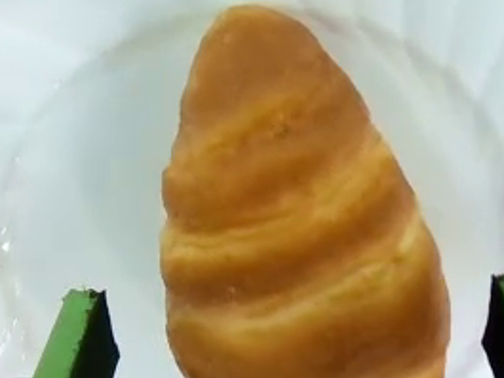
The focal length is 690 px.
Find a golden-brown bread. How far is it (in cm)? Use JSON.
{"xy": [307, 297], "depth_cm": 14.0}
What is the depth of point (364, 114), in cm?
14.9
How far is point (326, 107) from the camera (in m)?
0.14
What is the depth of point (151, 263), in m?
0.18
